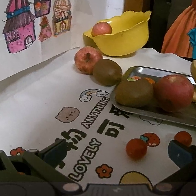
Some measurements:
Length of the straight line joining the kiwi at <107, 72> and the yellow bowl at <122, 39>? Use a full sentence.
The segment joining the kiwi at <107, 72> and the yellow bowl at <122, 39> has a length of 15.8cm.
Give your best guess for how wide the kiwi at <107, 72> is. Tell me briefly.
Edge to edge, the kiwi at <107, 72> spans 5.9cm.
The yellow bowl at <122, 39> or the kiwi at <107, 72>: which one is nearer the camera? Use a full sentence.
From the camera's viewpoint, the closer of the yellow bowl at <122, 39> and the kiwi at <107, 72> is the kiwi.
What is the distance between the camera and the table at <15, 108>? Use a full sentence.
The range from the camera to the table at <15, 108> is 22.6cm.
